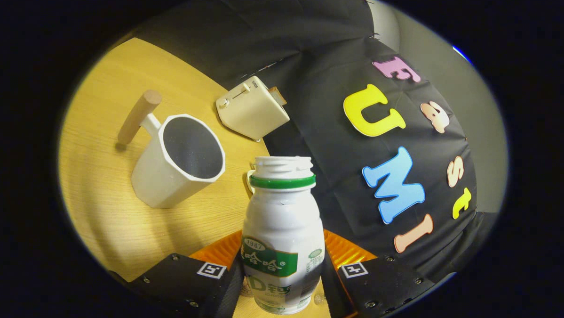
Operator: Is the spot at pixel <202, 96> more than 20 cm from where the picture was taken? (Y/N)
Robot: Y
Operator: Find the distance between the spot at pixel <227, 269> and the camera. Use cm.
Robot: ~6.6 cm
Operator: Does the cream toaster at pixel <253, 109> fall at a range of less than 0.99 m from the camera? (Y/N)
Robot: Y
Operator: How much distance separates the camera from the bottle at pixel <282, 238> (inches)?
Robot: ~3.0 in
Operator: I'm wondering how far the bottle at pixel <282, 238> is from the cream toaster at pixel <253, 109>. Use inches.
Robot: ~17.4 in
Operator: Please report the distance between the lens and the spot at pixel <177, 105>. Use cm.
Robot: ~30.6 cm
